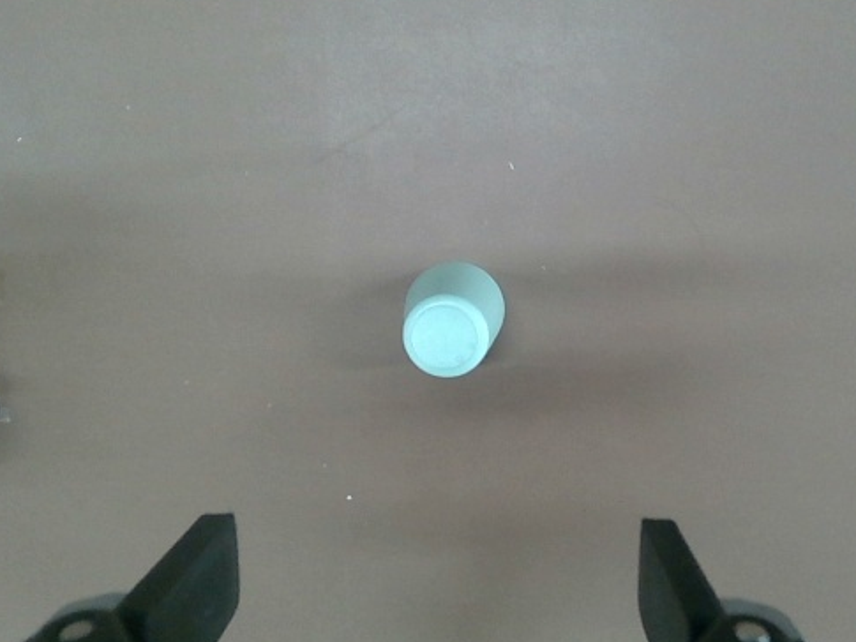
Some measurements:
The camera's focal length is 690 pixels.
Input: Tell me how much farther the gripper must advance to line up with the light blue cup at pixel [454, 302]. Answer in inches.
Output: 11.1 inches.
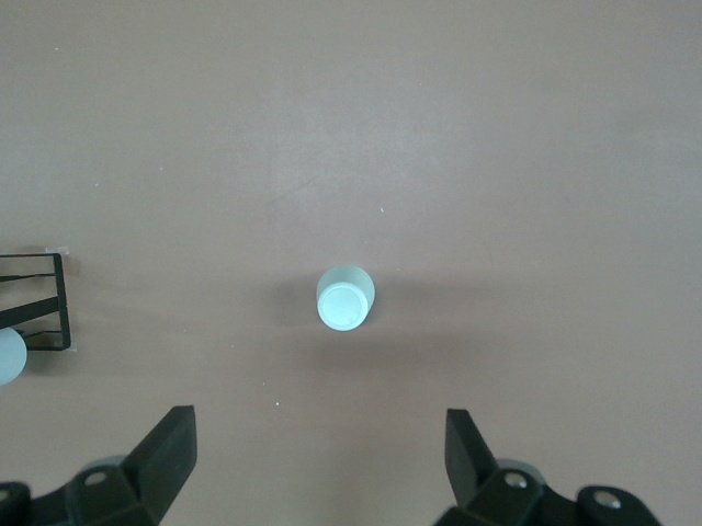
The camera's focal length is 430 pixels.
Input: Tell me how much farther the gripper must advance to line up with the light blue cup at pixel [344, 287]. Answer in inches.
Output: 12.0 inches.
